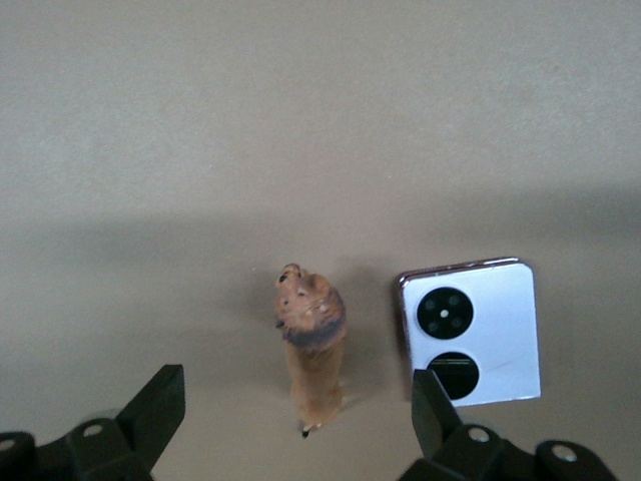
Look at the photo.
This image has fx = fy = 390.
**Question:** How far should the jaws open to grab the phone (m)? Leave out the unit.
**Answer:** 0.074

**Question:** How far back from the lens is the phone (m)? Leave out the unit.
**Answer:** 0.219

